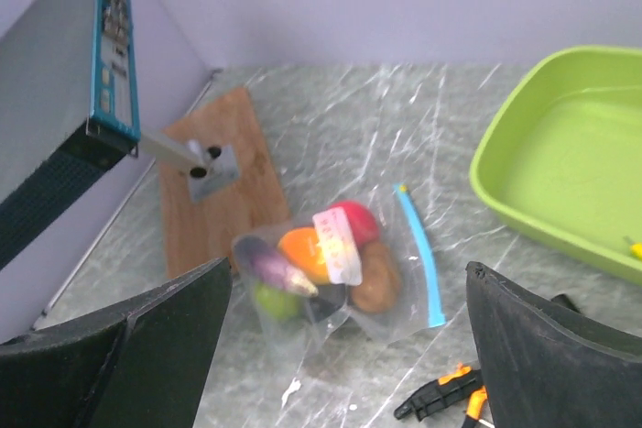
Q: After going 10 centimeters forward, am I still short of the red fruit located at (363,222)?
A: yes
